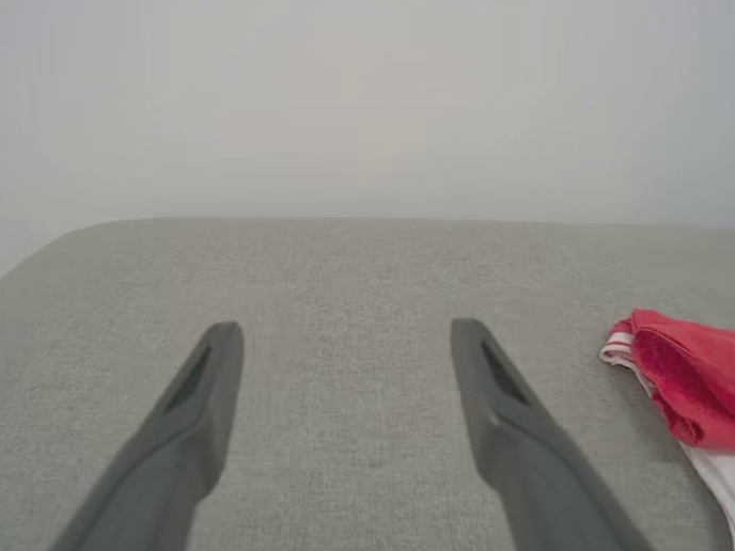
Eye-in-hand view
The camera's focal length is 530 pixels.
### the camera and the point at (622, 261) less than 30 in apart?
Yes.

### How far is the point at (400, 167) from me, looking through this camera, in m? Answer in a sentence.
The range from the camera to the point at (400, 167) is 0.664 m.

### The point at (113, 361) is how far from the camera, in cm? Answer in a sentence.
The depth of the point at (113, 361) is 32.1 cm.

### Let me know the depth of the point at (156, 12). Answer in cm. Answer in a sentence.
The point at (156, 12) sits 56.6 cm from the camera.

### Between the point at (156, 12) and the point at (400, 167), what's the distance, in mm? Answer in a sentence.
From the point at (156, 12) to the point at (400, 167) it is 334 mm.

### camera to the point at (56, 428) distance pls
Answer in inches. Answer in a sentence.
The z-distance from the camera to the point at (56, 428) is 10.9 in.

